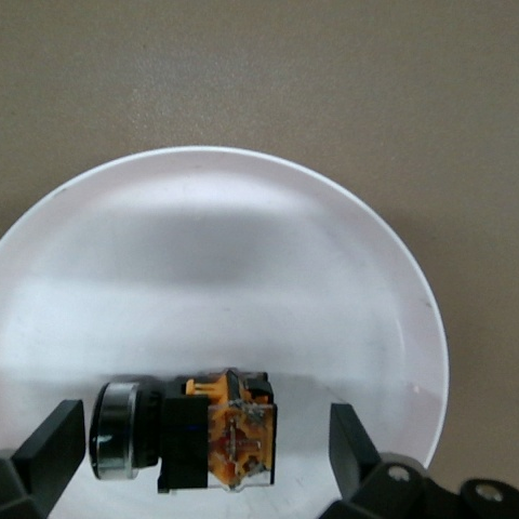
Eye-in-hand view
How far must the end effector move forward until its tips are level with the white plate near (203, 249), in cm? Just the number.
0.6
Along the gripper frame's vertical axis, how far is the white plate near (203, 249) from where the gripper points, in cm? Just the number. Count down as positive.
-6.4
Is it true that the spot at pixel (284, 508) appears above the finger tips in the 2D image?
no
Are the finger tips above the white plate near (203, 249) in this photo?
no
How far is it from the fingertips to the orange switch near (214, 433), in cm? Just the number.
1.3
